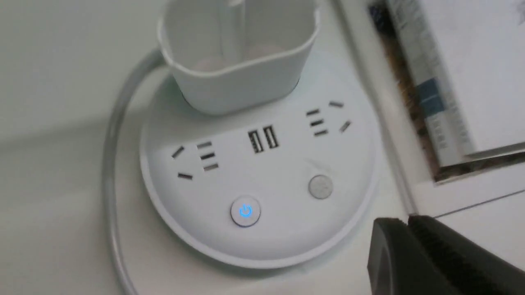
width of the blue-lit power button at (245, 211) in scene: 16 millimetres
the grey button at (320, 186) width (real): 14 millimetres
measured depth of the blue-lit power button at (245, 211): 199 millimetres
